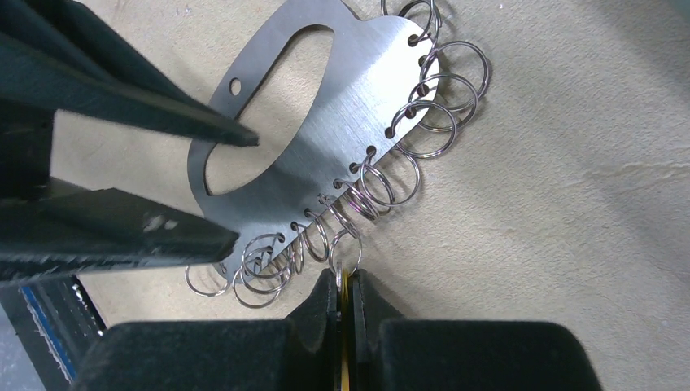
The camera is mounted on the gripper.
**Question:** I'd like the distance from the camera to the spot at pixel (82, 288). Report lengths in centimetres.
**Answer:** Approx. 26.2 cm

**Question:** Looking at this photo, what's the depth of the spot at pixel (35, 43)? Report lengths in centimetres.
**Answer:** Approx. 9.5 cm

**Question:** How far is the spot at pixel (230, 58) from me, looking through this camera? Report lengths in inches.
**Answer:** Approx. 6.5 in

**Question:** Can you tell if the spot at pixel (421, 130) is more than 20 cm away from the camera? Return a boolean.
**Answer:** False

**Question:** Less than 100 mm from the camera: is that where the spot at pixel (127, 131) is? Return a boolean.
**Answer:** False

